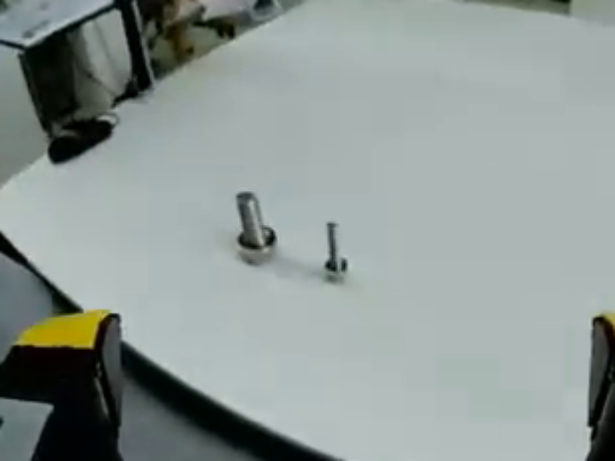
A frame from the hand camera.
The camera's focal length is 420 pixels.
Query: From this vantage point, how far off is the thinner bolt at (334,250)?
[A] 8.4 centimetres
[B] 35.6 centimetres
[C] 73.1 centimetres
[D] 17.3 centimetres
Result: [B]
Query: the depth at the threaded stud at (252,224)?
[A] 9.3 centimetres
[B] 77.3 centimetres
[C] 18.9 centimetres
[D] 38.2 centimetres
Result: [D]
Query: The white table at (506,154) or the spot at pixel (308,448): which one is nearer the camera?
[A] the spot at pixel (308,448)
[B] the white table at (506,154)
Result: [A]
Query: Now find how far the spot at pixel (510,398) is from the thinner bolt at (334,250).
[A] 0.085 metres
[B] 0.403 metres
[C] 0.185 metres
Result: [C]
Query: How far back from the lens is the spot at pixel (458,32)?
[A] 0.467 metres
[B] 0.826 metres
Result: [B]
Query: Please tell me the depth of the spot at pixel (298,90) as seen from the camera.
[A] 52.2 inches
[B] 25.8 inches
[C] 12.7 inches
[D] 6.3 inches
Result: [B]
